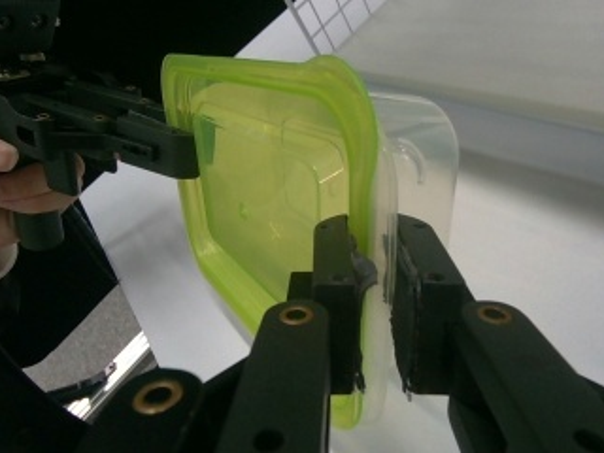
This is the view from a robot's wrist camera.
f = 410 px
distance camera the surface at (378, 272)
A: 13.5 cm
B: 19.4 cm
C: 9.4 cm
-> C
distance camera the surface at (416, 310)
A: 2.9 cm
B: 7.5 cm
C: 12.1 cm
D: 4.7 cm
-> B
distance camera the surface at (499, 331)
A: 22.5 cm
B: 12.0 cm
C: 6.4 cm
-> C
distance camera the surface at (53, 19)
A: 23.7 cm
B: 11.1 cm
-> A
